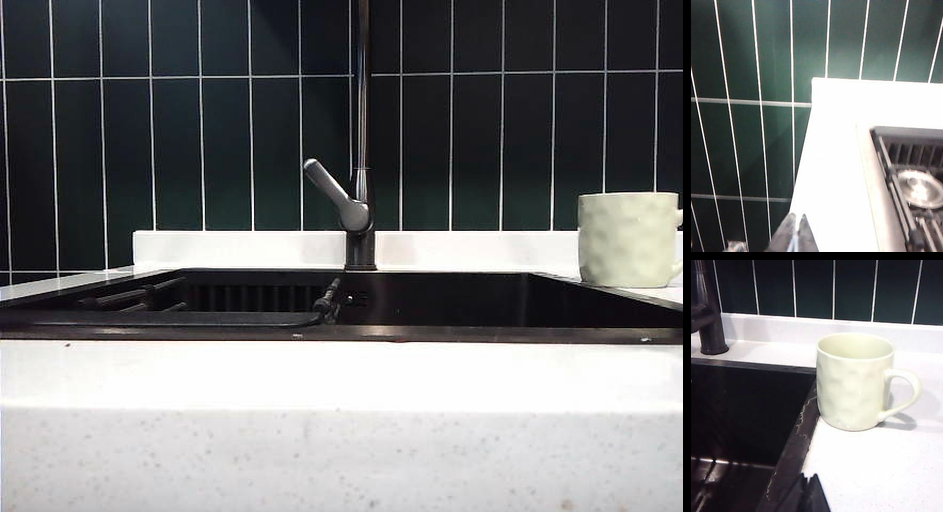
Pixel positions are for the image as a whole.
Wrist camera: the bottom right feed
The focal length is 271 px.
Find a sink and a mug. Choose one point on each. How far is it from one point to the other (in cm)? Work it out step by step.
Sink: at (732, 416), depth ≈ 48.8 cm
Mug: at (855, 382), depth ≈ 27.7 cm
Difference in the image plane ≈ 21.5 cm
Depth difference = 48.8 − 27.7 = 21.1 cm
Distance = √(difference in the image plane² + depth difference²) = √(21.5² + 21.1²) = 30.1 cm
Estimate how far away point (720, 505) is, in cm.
43.2
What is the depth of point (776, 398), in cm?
46.2
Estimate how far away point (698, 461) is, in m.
0.514
